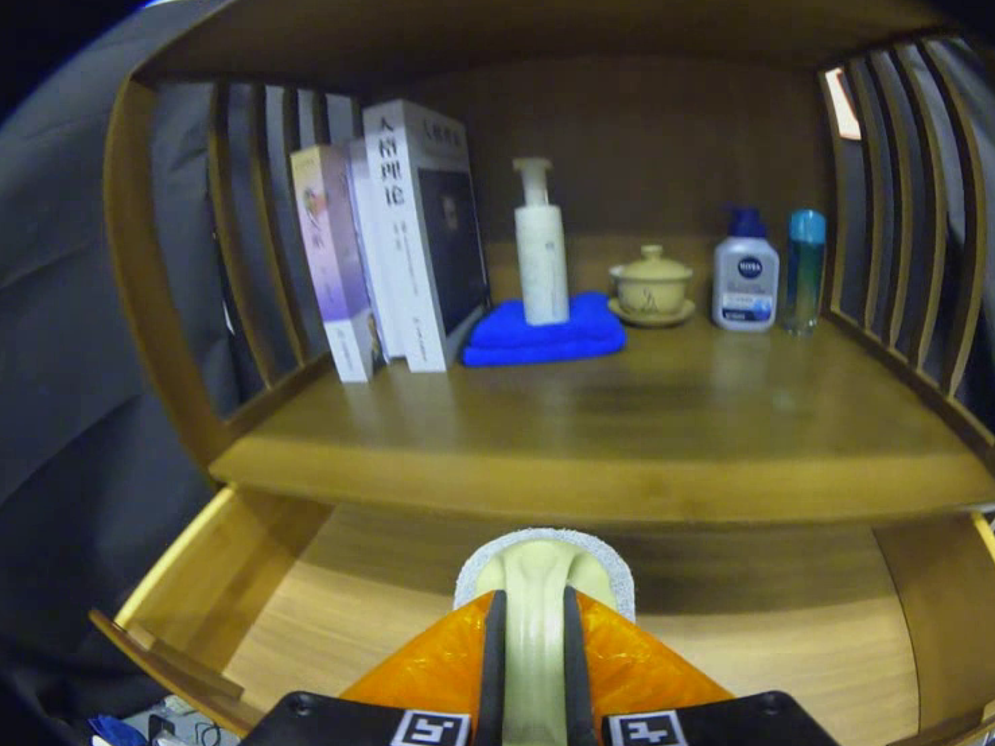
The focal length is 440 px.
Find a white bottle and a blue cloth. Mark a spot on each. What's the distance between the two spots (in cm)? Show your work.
White bottle: pixel (745, 259), depth ≈ 34.2 cm
Blue cloth: pixel (506, 342), depth ≈ 35.5 cm
Offset across the image ≈ 23.1 cm
Depth offset = 35.5 - 34.2 = 1.3 cm
Distance = sqrt(offset across the image^2 + depth offset^2) = sqrt(23.1^2 + 1.3^2) = 23.1 cm
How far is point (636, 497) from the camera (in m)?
0.206
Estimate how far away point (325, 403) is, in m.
0.332
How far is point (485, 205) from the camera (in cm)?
44.0
